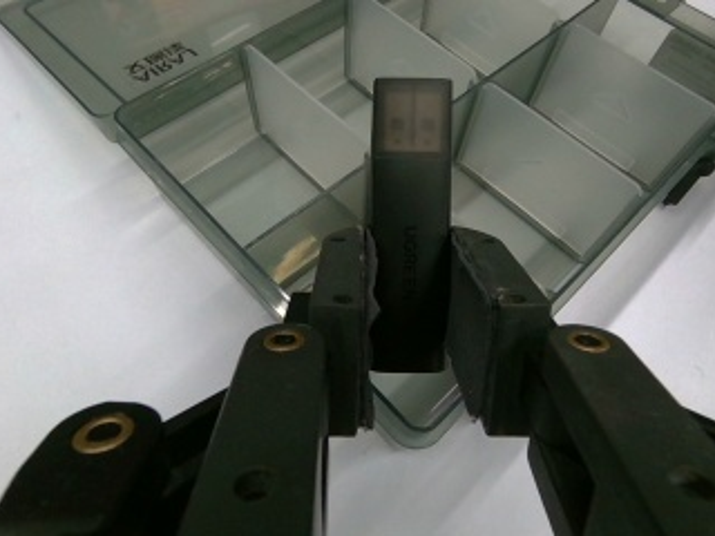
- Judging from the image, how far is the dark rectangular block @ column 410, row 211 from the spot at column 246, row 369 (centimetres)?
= 4.2
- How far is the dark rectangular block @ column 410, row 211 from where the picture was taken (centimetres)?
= 9.0
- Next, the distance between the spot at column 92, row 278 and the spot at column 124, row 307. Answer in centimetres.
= 1.7
